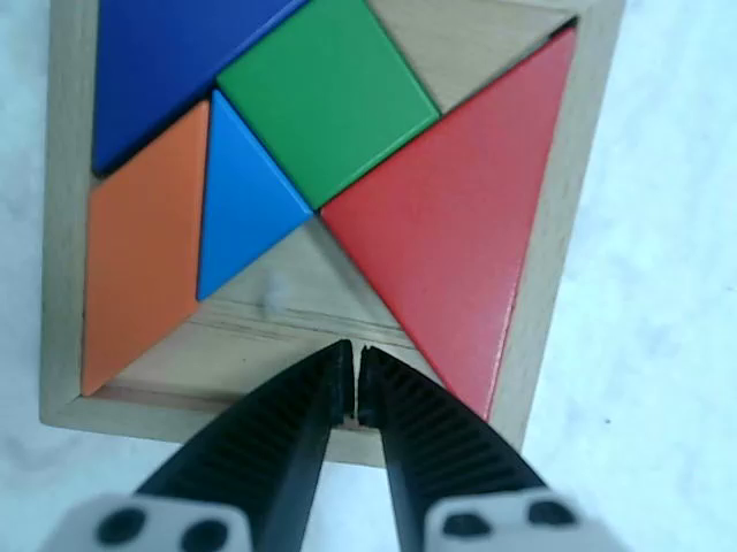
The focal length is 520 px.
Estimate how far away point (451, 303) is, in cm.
13.8
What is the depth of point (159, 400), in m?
0.139
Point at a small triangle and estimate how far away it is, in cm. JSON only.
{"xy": [244, 201], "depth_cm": 12.8}
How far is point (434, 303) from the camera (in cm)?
13.7
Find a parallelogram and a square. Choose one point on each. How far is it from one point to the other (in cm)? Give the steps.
Parallelogram: pixel (144, 236), depth ≈ 12.9 cm
Square: pixel (328, 97), depth ≈ 12.4 cm
Offset across the image ≈ 5.6 cm
Depth offset = 12.9 - 12.4 = 0.5 cm
Straight-line distance = sqrt(offset across the image^2 + depth offset^2) = sqrt(5.6^2 + 0.5^2) = 5.6 cm
